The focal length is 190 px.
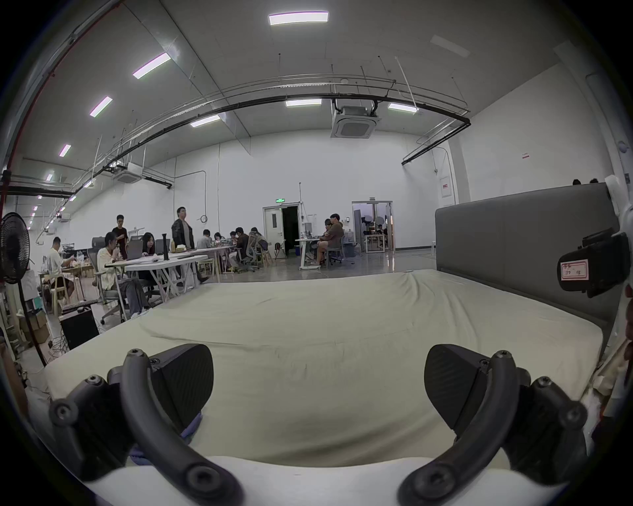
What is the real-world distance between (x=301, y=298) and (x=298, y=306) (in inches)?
4.82

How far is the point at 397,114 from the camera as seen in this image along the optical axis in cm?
541.1

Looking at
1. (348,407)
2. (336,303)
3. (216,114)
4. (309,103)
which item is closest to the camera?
(348,407)

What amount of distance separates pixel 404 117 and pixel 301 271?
6.951m

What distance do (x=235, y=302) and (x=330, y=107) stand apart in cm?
705.1

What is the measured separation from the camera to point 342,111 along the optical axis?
129.11 inches

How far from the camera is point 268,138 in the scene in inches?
266.22

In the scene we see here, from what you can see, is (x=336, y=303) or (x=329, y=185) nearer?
(x=336, y=303)

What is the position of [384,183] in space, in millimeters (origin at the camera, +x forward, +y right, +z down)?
(7064, 2770, -2857)

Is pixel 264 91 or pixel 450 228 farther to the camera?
pixel 264 91

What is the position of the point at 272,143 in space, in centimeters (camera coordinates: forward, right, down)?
(679.4, -183.4, -458.0)

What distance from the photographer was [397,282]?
115.8cm

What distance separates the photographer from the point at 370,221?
7.372 meters

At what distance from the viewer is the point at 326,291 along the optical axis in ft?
3.610

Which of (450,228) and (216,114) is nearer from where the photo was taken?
(450,228)

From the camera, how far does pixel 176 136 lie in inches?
202.32

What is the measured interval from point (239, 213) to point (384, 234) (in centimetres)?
596.0

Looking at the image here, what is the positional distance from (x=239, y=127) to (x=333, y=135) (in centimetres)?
391.1

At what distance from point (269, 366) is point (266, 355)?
5.5 cm

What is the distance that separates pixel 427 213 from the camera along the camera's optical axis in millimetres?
7148

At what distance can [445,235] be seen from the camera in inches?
48.95

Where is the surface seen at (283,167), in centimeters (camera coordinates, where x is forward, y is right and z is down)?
(692.1, -131.7, -341.8)

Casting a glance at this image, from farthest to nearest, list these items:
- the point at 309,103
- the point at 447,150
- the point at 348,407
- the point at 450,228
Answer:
1. the point at 447,150
2. the point at 309,103
3. the point at 450,228
4. the point at 348,407
